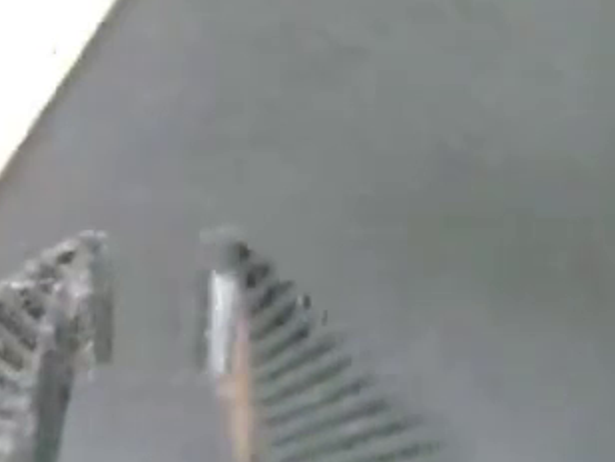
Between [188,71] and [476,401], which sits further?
[476,401]

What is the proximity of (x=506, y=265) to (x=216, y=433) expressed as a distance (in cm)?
8.6

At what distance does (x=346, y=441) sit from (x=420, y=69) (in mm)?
151

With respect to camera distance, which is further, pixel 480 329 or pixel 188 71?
pixel 480 329

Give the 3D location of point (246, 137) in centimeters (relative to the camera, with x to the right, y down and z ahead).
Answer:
(-1.5, -2.3, 22.3)

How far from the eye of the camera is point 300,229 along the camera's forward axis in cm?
23.2

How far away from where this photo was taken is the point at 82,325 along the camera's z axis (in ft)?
0.377

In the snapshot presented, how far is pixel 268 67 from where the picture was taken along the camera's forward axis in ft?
0.725

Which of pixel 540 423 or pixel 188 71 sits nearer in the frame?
pixel 188 71

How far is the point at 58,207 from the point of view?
21.7cm

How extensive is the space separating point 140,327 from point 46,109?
0.059m

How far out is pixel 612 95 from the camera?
241 millimetres

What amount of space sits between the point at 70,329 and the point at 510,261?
158 mm

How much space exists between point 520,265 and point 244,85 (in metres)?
0.086

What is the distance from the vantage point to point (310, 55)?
0.223 meters

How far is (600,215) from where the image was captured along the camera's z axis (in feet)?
0.815

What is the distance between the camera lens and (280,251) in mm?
232

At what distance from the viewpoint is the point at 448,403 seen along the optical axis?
0.818ft

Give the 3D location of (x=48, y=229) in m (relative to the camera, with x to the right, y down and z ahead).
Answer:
(-0.063, 0.000, 0.218)

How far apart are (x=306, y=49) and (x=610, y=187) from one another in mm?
87

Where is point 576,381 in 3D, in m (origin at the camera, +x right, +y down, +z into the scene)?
(0.069, 0.038, 0.256)
